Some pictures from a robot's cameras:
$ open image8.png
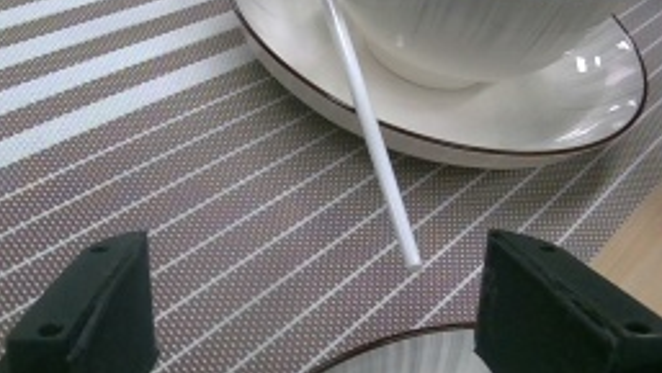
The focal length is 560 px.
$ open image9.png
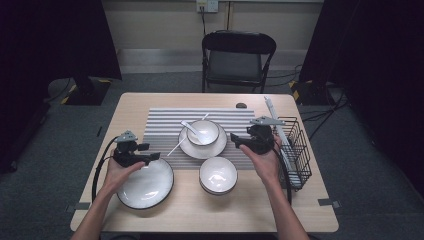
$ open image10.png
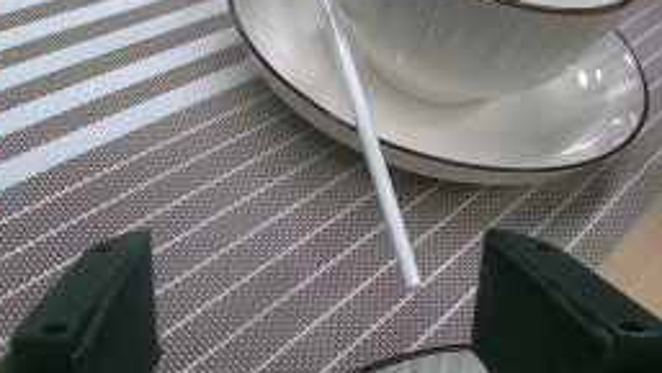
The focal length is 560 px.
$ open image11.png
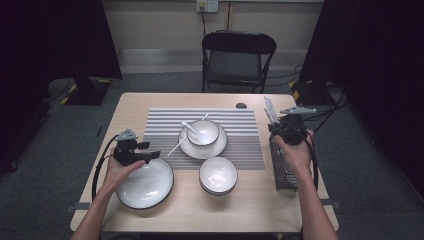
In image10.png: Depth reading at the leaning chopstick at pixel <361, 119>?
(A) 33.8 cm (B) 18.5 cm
(B)

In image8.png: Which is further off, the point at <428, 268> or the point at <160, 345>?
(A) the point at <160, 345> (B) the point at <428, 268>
(B)

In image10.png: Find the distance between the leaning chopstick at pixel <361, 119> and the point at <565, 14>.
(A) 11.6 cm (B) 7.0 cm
(B)

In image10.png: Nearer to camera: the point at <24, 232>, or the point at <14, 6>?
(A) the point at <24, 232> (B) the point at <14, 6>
(A)

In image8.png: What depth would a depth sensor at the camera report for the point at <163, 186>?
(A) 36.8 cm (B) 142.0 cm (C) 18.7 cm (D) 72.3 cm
(C)

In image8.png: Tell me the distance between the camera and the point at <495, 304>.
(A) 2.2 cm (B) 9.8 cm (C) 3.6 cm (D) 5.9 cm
(B)

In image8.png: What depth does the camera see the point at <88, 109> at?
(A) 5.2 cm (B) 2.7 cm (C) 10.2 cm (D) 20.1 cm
(D)

